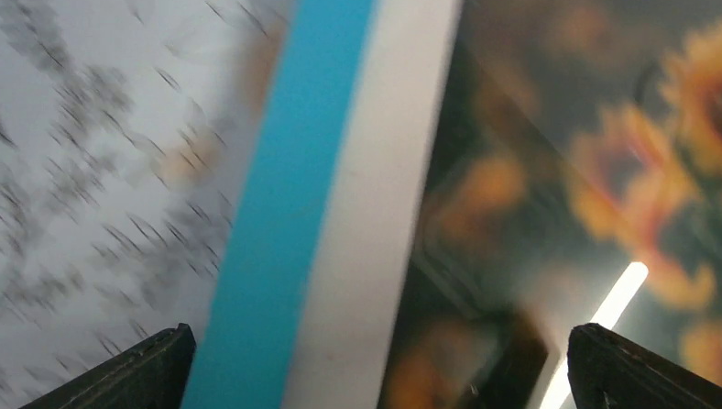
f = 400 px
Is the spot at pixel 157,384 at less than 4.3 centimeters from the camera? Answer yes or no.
no

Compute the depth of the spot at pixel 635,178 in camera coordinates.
approximately 11.6 centimeters

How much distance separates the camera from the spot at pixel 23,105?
approximately 10.3 centimeters

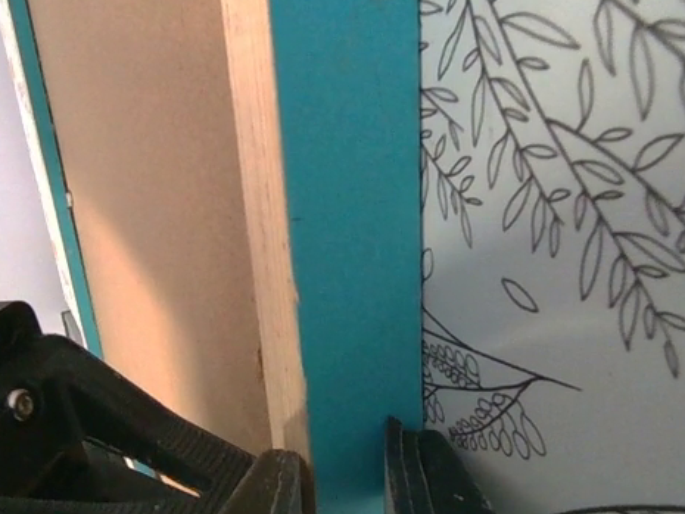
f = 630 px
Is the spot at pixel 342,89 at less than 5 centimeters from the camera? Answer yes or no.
no

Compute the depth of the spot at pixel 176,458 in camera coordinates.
approximately 12.7 centimeters

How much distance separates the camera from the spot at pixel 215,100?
approximately 11.2 centimeters

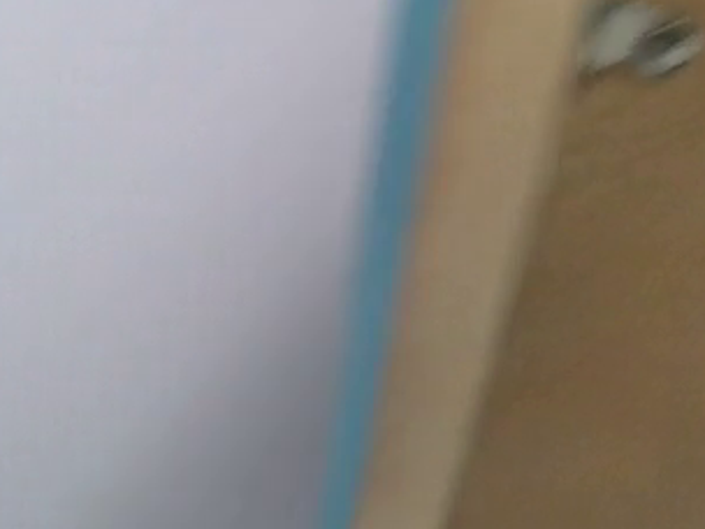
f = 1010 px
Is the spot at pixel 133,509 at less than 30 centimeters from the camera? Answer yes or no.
no

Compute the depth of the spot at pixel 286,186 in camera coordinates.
approximately 53.8 centimeters

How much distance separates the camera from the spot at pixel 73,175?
approximately 47.5 centimeters

